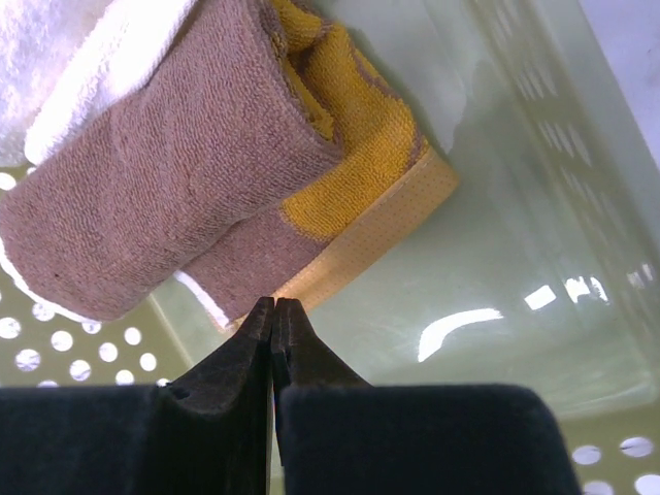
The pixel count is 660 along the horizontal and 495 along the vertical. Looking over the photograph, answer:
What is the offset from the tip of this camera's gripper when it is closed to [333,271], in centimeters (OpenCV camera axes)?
(1.8, -1.1, 1.6)

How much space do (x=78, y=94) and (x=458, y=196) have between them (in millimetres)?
132

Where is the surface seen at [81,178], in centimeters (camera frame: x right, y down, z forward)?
(-8.3, -2.3, 14.4)

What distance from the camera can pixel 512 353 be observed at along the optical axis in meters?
0.17

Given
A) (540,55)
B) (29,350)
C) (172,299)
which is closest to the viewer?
(540,55)

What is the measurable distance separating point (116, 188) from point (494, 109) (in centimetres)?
12.5

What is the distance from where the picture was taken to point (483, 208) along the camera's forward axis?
0.16m

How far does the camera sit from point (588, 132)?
141 millimetres

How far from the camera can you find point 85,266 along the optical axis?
0.15m

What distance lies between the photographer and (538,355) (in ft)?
0.56

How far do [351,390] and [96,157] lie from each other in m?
0.14

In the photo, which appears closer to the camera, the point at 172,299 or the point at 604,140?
the point at 604,140

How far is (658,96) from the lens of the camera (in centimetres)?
13.7

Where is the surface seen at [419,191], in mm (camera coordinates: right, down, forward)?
(29, -19, 150)

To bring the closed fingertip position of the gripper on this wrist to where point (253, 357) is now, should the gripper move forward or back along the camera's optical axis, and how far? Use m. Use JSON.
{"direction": "back", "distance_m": 0.058}

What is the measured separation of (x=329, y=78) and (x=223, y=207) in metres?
0.05

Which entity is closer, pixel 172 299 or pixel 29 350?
pixel 29 350

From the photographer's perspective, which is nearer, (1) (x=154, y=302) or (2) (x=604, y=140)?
(2) (x=604, y=140)

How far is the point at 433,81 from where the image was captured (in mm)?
150

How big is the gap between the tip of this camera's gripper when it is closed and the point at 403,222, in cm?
5.1

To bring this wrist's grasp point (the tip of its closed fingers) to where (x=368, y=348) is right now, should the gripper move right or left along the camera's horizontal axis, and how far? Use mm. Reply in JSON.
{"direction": "right", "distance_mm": 33}

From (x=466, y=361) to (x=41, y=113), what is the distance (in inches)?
7.18

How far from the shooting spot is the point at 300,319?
12.0cm

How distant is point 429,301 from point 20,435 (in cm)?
15.9

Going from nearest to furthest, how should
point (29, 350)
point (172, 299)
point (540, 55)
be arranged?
point (540, 55) < point (29, 350) < point (172, 299)

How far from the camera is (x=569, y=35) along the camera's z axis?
0.14 m

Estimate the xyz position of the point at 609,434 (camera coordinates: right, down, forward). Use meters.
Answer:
(0.099, 0.067, 0.164)
